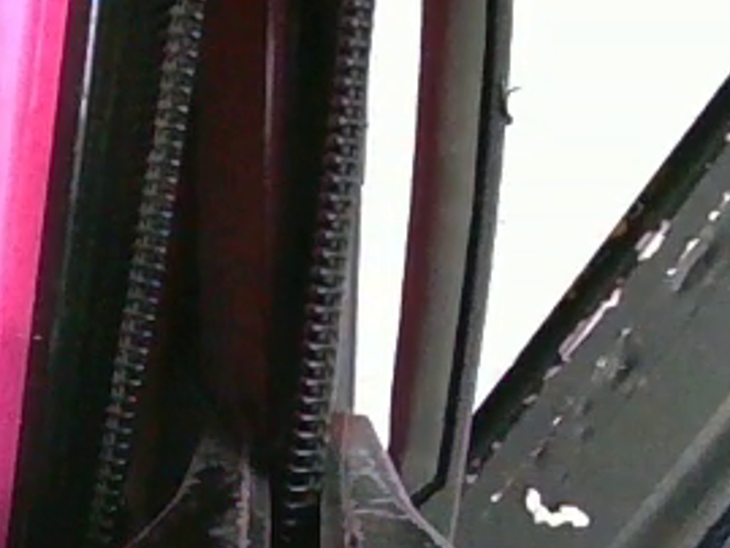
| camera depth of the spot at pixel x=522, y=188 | 267mm |
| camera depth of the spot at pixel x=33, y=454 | 115mm |
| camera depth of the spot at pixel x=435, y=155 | 152mm |
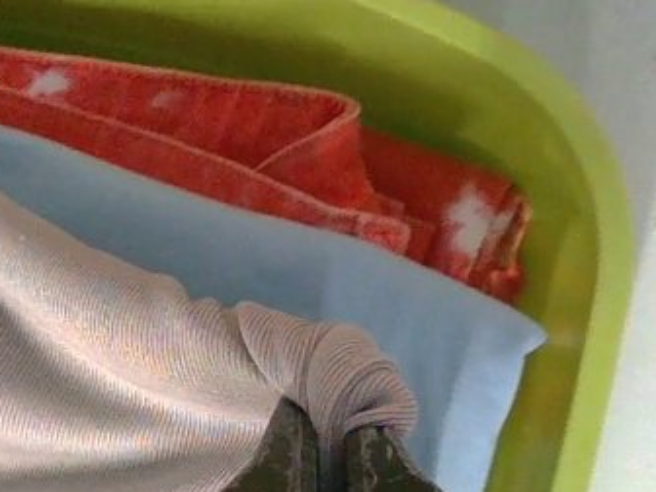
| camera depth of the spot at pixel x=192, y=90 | 244mm |
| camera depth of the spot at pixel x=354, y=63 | 239mm |
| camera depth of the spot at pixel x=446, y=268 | 240mm |
